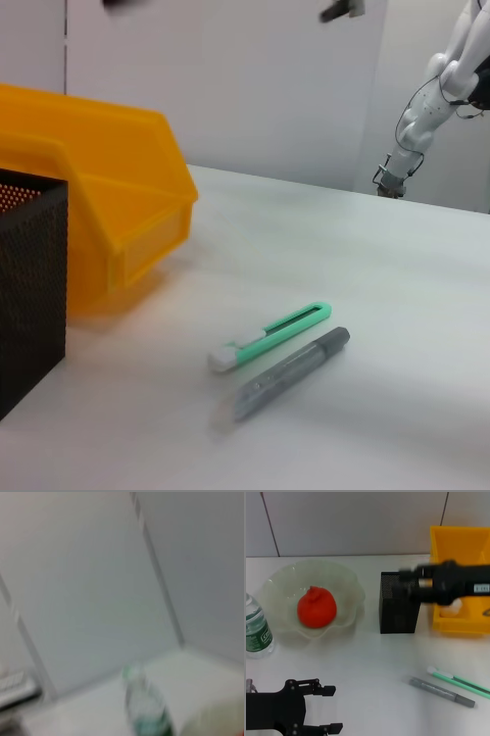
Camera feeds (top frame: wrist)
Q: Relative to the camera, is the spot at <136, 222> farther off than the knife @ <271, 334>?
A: Yes
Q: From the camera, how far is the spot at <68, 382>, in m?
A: 0.353 m
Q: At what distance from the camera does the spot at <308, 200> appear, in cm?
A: 73.1 cm
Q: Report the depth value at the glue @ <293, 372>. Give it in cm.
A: 36.7 cm
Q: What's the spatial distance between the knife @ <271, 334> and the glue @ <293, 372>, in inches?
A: 1.6 in
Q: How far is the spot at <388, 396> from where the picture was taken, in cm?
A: 37.1 cm
